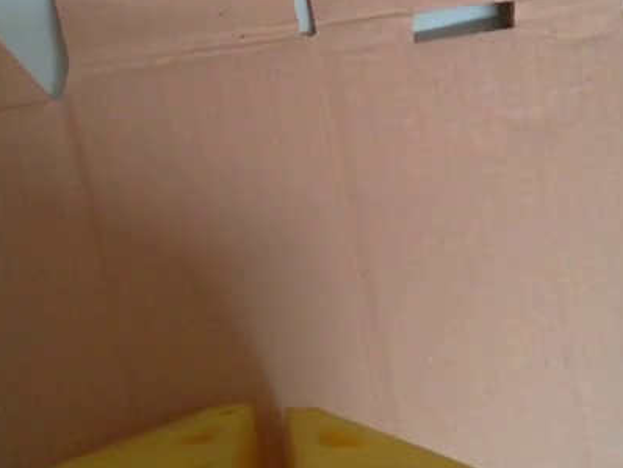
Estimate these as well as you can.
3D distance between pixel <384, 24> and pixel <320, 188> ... 3.0 cm
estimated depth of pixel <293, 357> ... 9.8 cm
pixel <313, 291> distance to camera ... 9.9 cm
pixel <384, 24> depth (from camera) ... 10.3 cm
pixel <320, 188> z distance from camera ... 9.9 cm
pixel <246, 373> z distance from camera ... 9.4 cm
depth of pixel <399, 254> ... 10.6 cm
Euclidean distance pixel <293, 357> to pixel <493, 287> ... 4.0 cm
